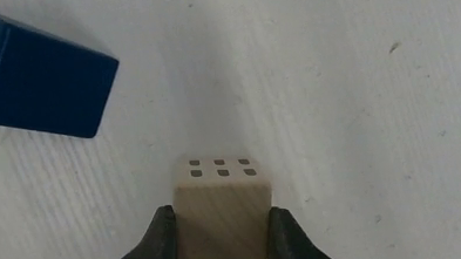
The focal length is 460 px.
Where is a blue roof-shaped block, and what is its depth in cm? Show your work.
Pixel: (22, 70)
Endpoints: (2, 125), (36, 32)
Apparent size = sqrt((36 - 2)^2 + (125 - 32)^2) = 99 px
Physical size ≈ 3.0 cm
Distance from the camera = focal length * physical size / apparent size = 460 * 3.0 / 99 = 13.9 cm
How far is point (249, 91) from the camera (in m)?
0.17
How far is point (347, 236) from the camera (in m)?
0.18
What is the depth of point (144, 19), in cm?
15.9
